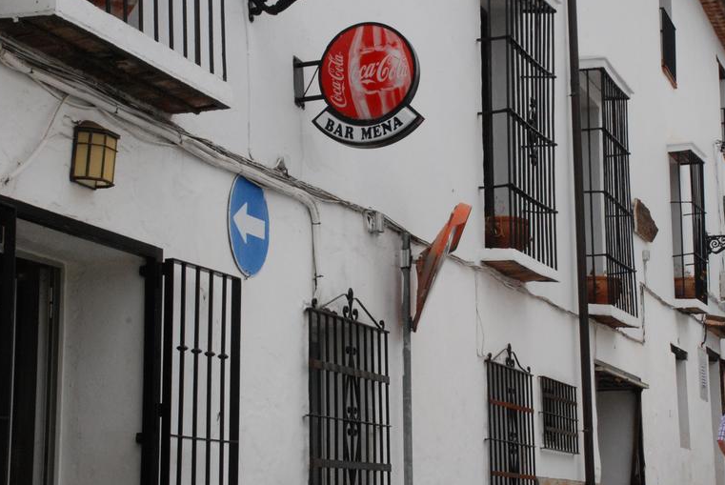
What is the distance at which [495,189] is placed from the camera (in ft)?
34.2

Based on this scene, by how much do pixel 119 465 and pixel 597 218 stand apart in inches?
304

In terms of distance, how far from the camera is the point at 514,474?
10.2m

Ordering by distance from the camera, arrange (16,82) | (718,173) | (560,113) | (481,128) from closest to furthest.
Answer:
(16,82), (481,128), (560,113), (718,173)

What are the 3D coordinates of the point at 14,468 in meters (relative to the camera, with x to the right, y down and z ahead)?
(-1.55, 1.00, 5.94)

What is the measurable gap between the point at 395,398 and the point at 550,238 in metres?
3.23

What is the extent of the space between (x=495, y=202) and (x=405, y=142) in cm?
179

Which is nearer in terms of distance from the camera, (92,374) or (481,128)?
(92,374)

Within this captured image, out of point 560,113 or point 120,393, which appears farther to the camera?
point 560,113

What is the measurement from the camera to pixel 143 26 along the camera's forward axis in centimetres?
602

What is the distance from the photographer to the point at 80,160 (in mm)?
5522

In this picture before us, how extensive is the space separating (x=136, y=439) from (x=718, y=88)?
16.7 metres

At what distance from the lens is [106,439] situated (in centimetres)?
605

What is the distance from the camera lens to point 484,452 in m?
9.74

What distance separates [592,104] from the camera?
43.2ft

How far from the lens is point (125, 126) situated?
5899 mm

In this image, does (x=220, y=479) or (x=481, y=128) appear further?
(x=481, y=128)

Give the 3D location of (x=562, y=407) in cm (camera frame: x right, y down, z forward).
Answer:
(176, 145, 1162)

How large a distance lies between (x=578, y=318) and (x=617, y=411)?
2139 millimetres

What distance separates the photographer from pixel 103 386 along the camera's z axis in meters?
6.10

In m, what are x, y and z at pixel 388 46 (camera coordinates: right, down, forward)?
(0.14, -1.07, 7.16)

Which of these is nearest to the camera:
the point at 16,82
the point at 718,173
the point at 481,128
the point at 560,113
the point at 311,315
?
the point at 16,82

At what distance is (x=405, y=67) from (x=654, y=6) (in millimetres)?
10076
